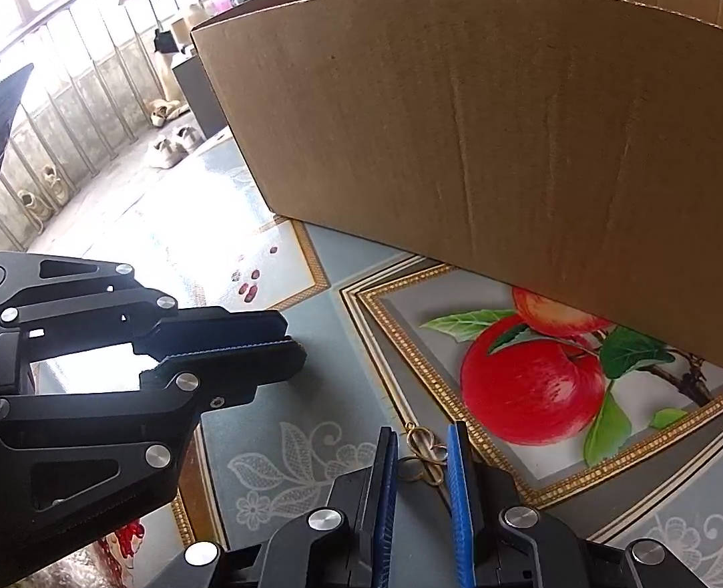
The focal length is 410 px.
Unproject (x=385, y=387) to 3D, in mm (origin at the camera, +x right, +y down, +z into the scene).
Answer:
(9, 36, 158)

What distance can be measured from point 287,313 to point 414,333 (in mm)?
64

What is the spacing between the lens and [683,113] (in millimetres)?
76

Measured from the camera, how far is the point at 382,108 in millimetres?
141

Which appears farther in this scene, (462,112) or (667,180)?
(462,112)

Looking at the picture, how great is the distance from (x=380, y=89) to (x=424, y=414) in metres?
0.121

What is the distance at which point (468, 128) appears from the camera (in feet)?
0.414

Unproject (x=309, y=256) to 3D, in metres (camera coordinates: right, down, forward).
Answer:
(-0.028, -0.020, 0.216)

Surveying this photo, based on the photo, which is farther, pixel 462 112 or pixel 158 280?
pixel 158 280

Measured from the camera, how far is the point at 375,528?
0.073 m

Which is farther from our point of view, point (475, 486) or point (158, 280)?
point (158, 280)

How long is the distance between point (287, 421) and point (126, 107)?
2368 mm

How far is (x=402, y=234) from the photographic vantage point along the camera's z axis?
19.1 centimetres

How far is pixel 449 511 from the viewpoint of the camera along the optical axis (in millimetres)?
121

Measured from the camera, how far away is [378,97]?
138mm

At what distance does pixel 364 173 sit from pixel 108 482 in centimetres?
15.0

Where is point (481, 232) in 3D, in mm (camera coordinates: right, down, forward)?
(48, -26, 159)

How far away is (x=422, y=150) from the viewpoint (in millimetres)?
145

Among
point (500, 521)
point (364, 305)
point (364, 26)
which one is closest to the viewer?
point (500, 521)

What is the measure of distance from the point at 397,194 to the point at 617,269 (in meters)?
0.094

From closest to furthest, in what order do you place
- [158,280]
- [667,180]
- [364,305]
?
[667,180] → [364,305] → [158,280]

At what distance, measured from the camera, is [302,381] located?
17.0 cm

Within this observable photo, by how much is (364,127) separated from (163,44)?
70.88 inches
